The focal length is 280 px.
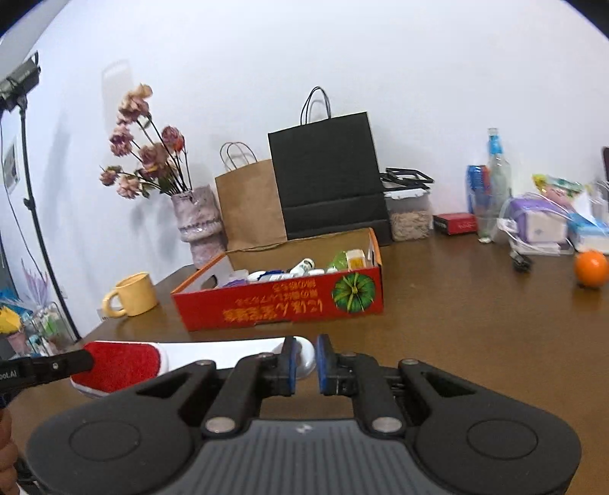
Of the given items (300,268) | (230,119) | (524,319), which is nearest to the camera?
(524,319)

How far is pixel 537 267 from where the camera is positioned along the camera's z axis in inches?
14.78

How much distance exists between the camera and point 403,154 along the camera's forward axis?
0.677 m

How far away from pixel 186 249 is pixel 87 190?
25.09 inches

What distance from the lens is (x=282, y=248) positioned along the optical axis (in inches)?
23.83

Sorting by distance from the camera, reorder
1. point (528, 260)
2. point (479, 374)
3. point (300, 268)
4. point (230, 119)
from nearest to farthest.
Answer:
point (479, 374) < point (528, 260) < point (300, 268) < point (230, 119)

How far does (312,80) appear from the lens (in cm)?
64.6

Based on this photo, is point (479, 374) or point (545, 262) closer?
point (479, 374)

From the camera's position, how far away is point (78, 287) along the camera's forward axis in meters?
1.214

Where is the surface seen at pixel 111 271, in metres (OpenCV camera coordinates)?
(-0.899, -0.016, 1.090)

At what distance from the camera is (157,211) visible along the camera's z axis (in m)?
0.913

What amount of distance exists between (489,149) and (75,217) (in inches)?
66.38

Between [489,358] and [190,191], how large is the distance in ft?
2.544

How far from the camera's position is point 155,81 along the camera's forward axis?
0.721 metres

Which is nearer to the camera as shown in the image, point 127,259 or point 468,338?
point 468,338

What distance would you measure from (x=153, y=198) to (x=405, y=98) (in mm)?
885

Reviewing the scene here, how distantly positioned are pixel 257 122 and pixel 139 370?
75.3 centimetres

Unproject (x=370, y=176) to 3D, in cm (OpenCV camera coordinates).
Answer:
(15.0, -22.6, 61.5)

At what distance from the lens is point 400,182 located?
0.613 m

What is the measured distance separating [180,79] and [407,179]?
784mm

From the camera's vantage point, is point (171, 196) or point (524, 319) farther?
point (171, 196)

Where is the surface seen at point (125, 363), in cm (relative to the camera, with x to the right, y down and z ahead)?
(-13.4, 6.6, 17.3)

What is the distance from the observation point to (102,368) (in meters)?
0.170
